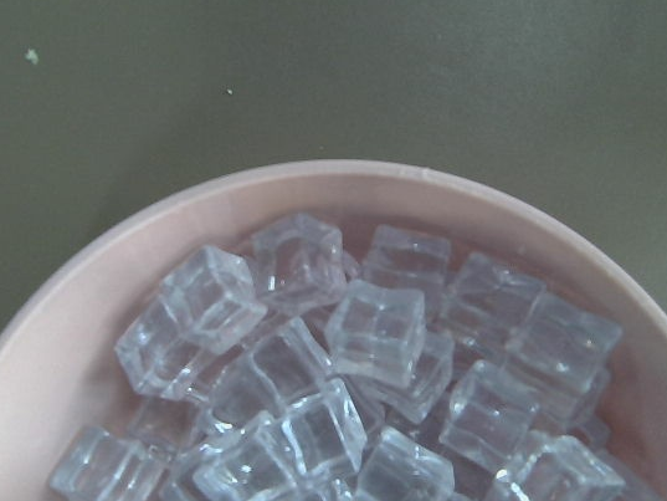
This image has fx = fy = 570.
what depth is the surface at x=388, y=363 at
about 16.7 centimeters
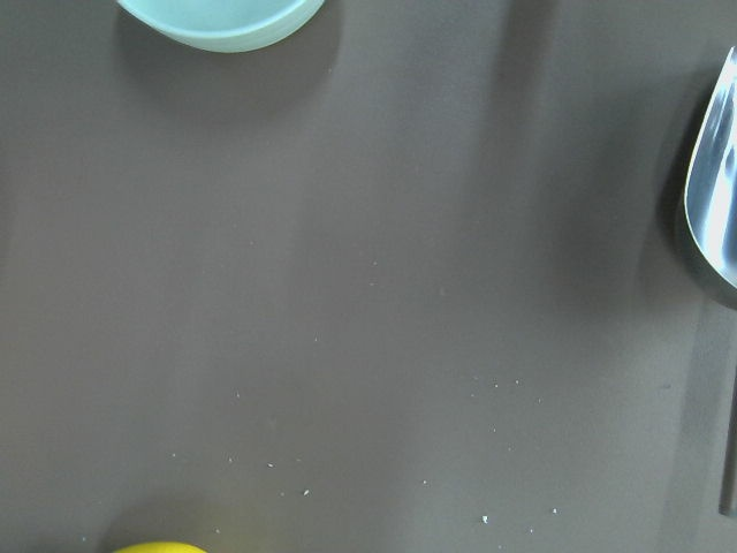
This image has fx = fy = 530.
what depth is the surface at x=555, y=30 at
about 30.4 centimeters
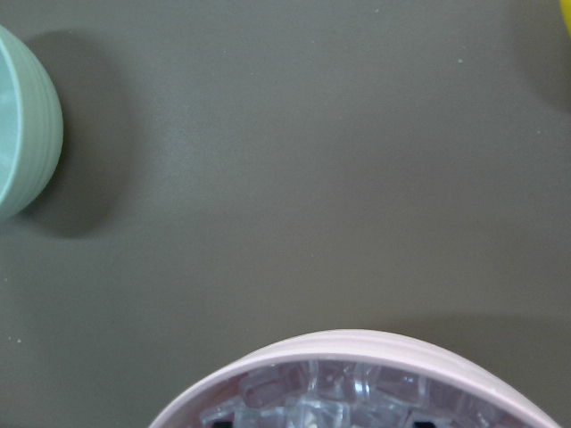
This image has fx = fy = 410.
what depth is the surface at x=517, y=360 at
about 21.0 centimeters
